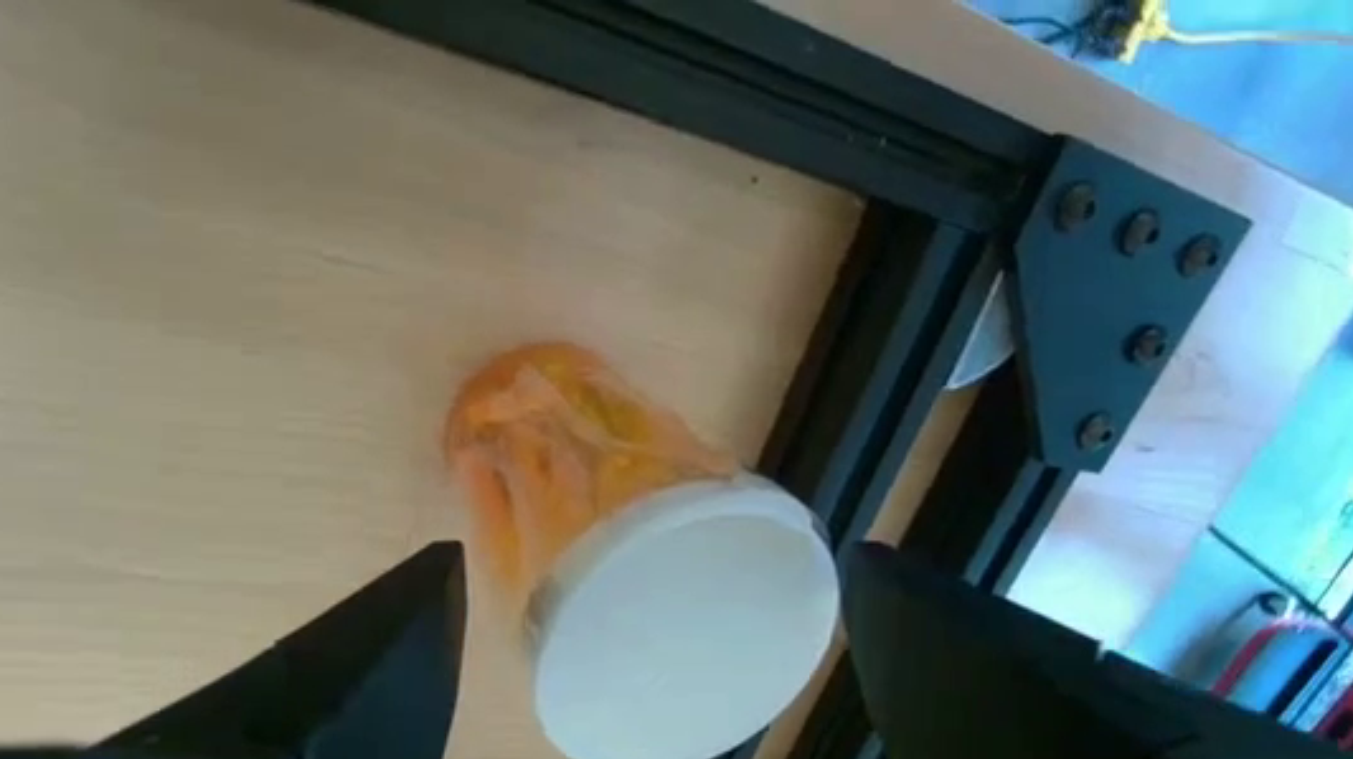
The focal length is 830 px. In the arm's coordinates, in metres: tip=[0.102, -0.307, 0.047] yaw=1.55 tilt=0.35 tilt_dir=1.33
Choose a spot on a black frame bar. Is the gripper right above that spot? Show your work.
Black frame bar: at (722, 67)
Going straight down, the gripper lands at: (645, 591)
Offset right in the picture: about 0.028 m
Offset up in the picture: about 0.063 m
Picture right, in the arm's axes = (cos(yaw), sin(yaw)) = (cos(1.55), sin(1.55)) = (0.021, 1.000)
Picture up, in the arm's axes = (-sin(yaw), cos(yaw)) = (-1.000, 0.021)
Move = offset right * picture right + offset up * picture up = 0.028 * (0.021, 1.000) + 0.063 * (-1.000, 0.021) = (-0.062, 0.029) m
Target = tip + move = (0.102, -0.307) + (-0.062, 0.029) = (0.040, -0.278) m
Distance to move = sqrt((-0.062)^2 + 0.029^2) = 0.068 m
Lined up (within 0.02 m)? 0.068 >= 0.02, so no
